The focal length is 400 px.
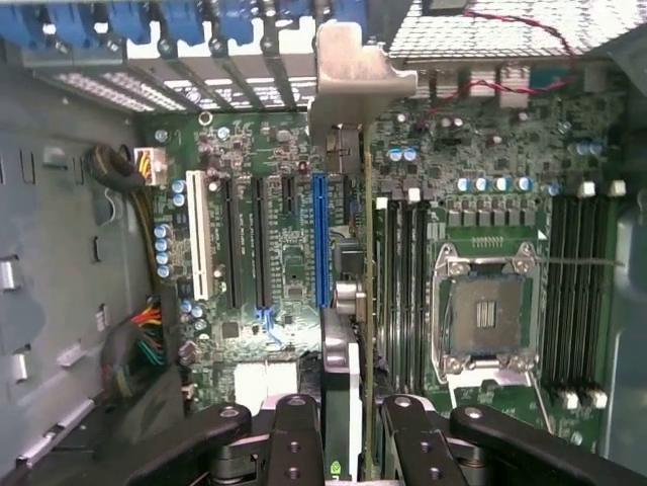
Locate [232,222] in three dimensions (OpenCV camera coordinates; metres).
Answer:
(-0.062, -0.017, 0.271)

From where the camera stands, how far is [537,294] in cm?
28.0

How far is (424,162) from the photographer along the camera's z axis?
0.269m

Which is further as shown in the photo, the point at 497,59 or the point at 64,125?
the point at 497,59

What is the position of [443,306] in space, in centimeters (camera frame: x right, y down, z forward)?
(8.5, 4.1, 28.1)

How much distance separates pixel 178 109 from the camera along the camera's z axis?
25.1cm

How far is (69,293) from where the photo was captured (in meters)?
0.195

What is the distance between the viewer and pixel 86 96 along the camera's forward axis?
20.2 cm

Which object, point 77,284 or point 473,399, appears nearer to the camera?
point 77,284

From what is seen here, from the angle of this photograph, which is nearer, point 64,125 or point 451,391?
point 64,125

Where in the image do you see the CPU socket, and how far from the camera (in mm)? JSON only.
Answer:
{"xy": [485, 314], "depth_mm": 282}

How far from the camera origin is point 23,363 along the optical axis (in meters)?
0.163

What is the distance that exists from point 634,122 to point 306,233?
0.744 ft

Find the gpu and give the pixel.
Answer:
(350, 153)

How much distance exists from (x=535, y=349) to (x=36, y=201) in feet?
1.038

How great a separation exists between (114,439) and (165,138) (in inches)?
7.17

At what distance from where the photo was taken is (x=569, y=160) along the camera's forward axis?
26.8 cm

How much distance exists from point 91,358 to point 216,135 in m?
0.155

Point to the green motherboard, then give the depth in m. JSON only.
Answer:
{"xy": [273, 153], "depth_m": 0.268}

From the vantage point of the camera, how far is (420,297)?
0.280 m
